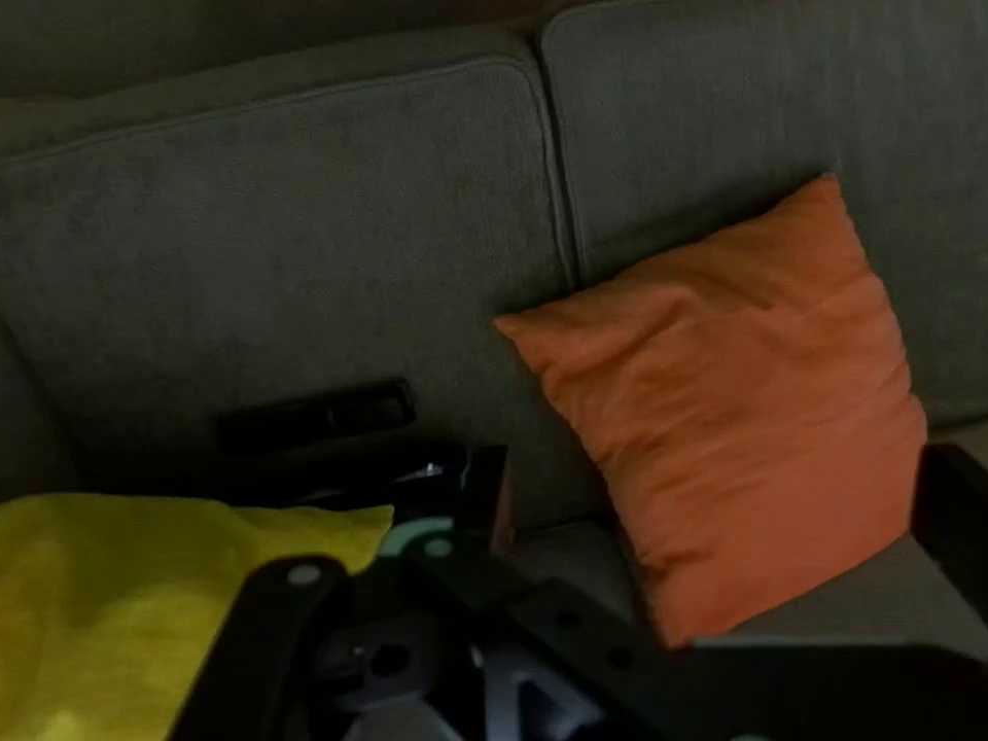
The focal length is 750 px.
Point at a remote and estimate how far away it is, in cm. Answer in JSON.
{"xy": [365, 410], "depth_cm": 80.6}
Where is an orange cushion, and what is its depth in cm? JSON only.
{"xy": [745, 412], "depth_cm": 78.5}
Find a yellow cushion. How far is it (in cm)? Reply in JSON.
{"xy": [97, 618], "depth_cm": 55.3}
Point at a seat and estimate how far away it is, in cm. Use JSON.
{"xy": [271, 227], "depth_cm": 71.2}
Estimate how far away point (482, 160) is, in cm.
73.8
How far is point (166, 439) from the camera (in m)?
0.793
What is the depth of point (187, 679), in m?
0.554
